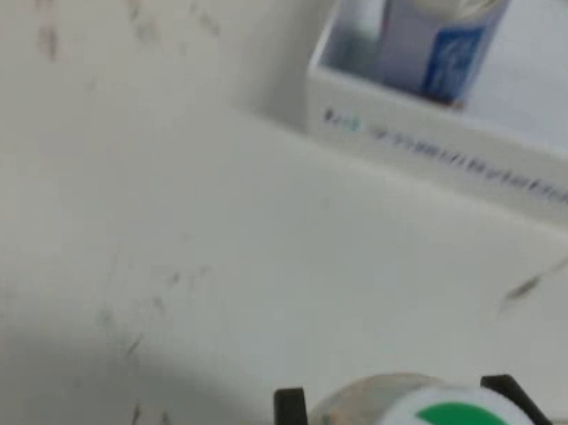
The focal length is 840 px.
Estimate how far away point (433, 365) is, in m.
0.446
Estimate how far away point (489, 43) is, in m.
0.372
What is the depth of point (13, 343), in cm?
45.9
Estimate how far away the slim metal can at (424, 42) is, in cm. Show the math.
Physical size ≈ 4.5 cm
Opposite edges: (382, 37), (485, 51)
Size in the image = √((485 − 382)² + (51 − 37)²) = 104 px
Depth = focal length × physical size / size in the image = 840 × 4.5 / 104 = 36.3 cm
